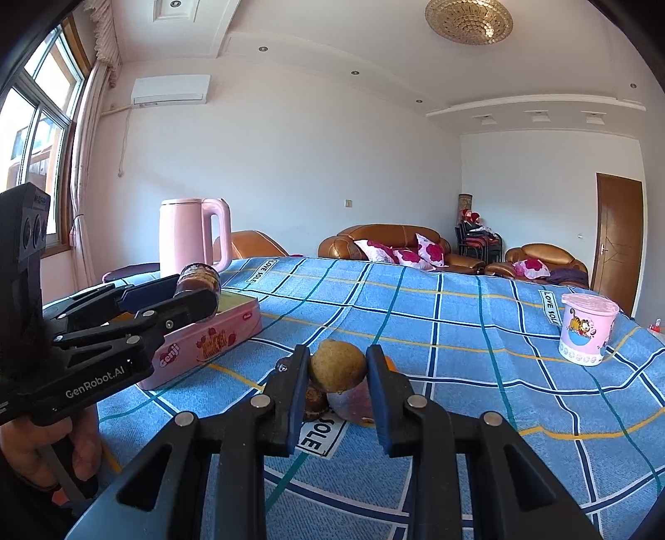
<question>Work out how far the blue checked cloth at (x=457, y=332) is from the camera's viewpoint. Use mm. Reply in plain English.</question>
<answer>The blue checked cloth at (x=457, y=332) is at a depth of 339mm.</answer>
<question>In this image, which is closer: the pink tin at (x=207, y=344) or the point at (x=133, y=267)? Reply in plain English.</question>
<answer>Of the two, the pink tin at (x=207, y=344) and the point at (x=133, y=267), the one nearest the camera is the pink tin at (x=207, y=344).</answer>
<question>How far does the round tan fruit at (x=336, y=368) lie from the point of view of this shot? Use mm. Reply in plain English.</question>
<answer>In camera coordinates, the round tan fruit at (x=336, y=368) has a depth of 107mm.</answer>
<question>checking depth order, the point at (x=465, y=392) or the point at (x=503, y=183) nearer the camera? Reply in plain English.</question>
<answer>Of the point at (x=465, y=392) and the point at (x=503, y=183), the shallower in depth is the point at (x=465, y=392).</answer>
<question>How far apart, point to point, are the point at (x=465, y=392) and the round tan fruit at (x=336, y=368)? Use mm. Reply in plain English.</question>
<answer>The estimated distance from the round tan fruit at (x=336, y=368) to the point at (x=465, y=392) is 176mm.</answer>
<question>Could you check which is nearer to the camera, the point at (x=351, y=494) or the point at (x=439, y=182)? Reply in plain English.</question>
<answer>Out of the point at (x=351, y=494) and the point at (x=439, y=182), closest to the camera is the point at (x=351, y=494).</answer>
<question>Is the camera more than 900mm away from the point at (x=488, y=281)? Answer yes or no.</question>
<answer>No.</answer>
